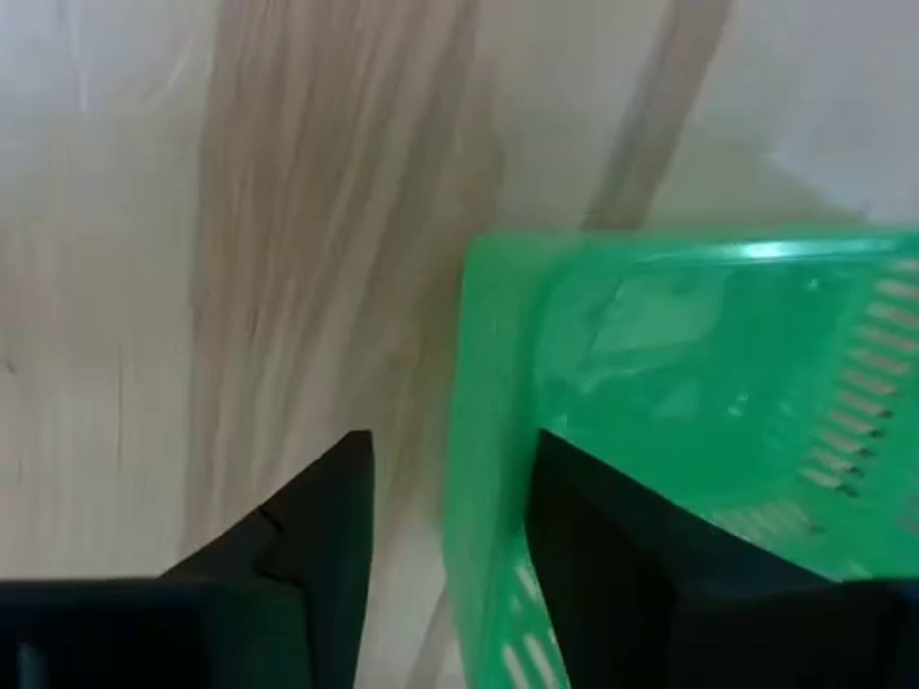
| the green basket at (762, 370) left-right offset relative to the gripper | Right 9.6 cm |
| remaining end effector advance to the green basket | 6.7 cm |
